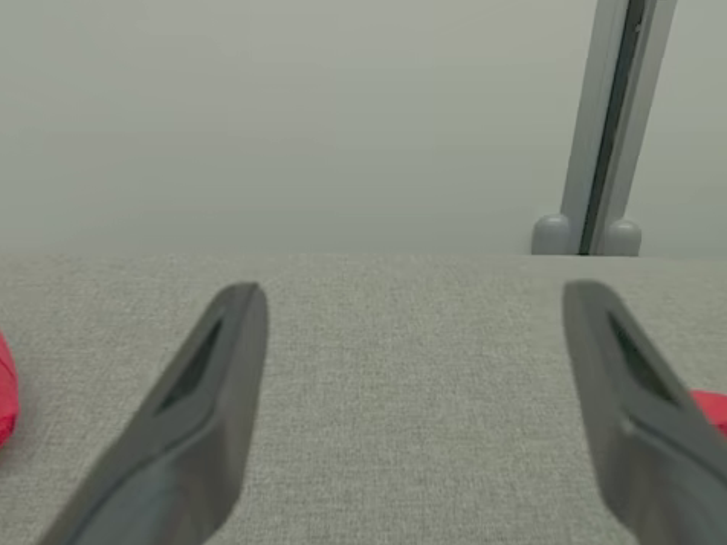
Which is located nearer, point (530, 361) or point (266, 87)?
point (530, 361)

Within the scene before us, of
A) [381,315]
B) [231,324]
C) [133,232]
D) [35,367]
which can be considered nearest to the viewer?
[231,324]

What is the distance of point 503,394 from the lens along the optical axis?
0.34m

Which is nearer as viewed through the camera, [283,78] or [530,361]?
[530,361]

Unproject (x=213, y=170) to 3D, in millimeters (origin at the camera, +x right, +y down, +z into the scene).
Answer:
(-153, -106, 783)

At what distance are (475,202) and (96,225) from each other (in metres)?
0.40

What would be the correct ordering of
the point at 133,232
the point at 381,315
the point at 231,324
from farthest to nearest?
the point at 133,232 → the point at 381,315 → the point at 231,324

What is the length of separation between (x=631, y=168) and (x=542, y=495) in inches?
22.16

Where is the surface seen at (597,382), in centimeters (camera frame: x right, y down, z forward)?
(2.9, 1.4, 9.0)

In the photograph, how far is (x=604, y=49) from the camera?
709 millimetres

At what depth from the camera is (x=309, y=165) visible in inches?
30.64

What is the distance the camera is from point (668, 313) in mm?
406

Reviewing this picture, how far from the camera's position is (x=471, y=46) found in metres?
0.71

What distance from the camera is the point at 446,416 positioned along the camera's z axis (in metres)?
0.33

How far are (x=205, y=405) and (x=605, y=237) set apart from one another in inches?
30.87

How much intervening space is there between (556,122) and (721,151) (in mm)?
180

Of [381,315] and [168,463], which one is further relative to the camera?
[381,315]

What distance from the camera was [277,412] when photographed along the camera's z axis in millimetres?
328

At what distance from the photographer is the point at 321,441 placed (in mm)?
312

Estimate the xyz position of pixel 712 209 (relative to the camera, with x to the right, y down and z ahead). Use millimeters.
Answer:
(383, -69, 786)

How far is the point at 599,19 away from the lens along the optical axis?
0.69 m

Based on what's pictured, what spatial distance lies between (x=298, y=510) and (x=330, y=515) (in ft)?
0.04

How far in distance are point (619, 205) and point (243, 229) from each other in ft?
1.33
